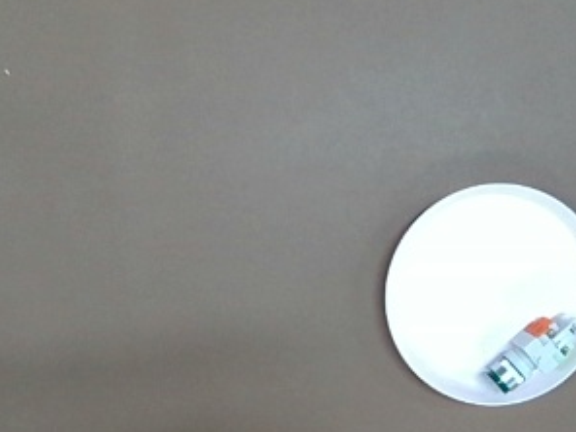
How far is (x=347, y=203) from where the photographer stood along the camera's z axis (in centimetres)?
63.6

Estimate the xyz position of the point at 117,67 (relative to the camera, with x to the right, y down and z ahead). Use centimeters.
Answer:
(-14.0, -12.1, 63.5)

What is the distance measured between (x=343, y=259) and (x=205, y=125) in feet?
0.525

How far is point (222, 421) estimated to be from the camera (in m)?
0.634

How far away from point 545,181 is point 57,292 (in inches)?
16.58

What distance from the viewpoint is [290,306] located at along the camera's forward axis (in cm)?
63.5

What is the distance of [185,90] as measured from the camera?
2.084ft

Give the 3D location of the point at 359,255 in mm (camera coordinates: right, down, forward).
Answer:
(60, 35, 636)

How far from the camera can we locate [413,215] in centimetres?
63.6

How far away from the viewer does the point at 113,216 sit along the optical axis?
634mm

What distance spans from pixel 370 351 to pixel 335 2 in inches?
11.38

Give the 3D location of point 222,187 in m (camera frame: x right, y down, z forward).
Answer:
(-0.054, -0.022, 0.635)

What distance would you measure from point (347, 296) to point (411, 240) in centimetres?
7.1

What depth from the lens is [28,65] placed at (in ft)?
2.081

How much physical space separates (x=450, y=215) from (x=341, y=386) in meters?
0.171

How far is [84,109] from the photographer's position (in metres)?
0.634

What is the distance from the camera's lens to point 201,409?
0.634 meters

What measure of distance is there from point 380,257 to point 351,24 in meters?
0.192
